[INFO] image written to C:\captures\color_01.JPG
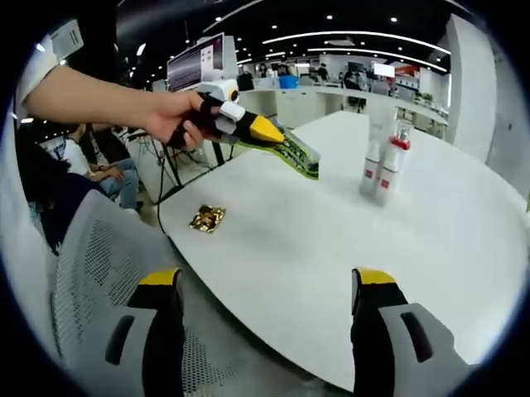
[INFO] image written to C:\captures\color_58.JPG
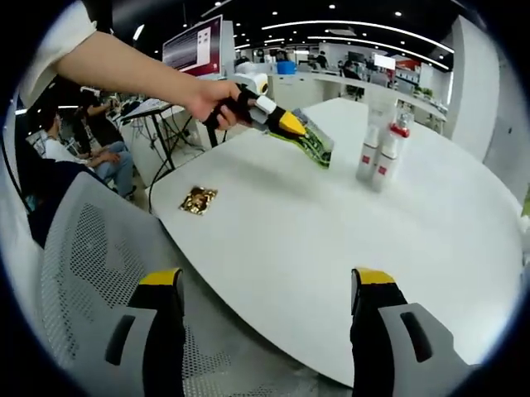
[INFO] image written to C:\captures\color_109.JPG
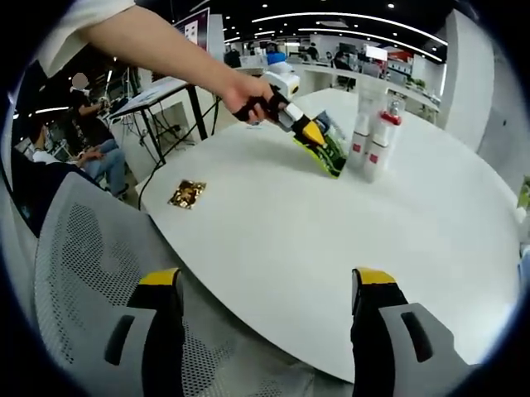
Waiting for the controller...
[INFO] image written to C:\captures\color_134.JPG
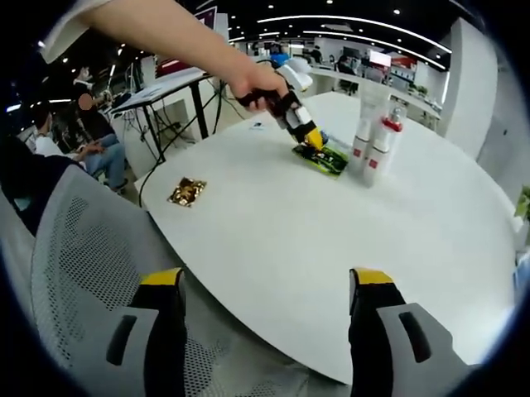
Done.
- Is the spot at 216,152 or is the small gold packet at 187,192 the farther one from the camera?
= spot at 216,152
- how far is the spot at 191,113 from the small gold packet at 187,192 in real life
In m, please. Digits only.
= 1.80
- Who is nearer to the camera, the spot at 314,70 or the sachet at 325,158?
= sachet at 325,158
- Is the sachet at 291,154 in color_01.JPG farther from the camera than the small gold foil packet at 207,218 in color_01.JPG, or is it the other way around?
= small gold foil packet
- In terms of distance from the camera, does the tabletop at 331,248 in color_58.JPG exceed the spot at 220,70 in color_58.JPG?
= no
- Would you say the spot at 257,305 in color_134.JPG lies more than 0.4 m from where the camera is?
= no
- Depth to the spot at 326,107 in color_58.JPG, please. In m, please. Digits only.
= 0.73
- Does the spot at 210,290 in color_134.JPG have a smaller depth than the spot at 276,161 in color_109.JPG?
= yes
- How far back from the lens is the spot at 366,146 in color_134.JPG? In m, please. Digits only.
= 0.27
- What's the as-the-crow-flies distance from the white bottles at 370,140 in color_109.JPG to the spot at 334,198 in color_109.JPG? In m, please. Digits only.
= 0.13
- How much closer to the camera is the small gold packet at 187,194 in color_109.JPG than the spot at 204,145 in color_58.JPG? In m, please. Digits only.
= 1.64
